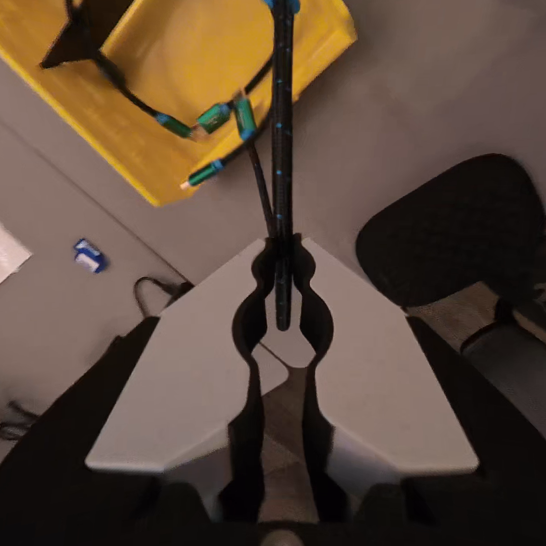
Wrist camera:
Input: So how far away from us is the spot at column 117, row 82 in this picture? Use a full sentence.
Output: The spot at column 117, row 82 has a depth from the camera of 38.0 centimeters.
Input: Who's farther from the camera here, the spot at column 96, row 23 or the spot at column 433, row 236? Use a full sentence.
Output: Checking the spot at column 96, row 23 against the spot at column 433, row 236, the farther from the camera turns out to be the spot at column 433, row 236.
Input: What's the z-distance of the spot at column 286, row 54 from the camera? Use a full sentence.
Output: In this image, the depth of the spot at column 286, row 54 is roughly 13.6 centimeters.
